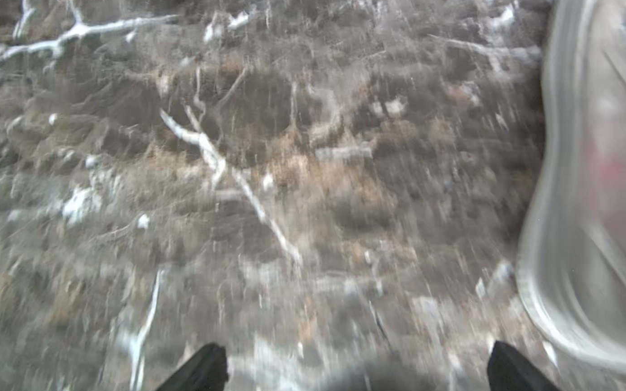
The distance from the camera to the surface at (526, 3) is twenty-one centimetres.
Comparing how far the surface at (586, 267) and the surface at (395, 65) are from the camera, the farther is the surface at (395, 65).
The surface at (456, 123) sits twenty centimetres from the camera.
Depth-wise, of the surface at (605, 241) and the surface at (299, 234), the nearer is the surface at (605, 241).
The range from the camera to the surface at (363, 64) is twenty-three centimetres.
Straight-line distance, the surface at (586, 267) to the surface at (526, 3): nineteen centimetres.
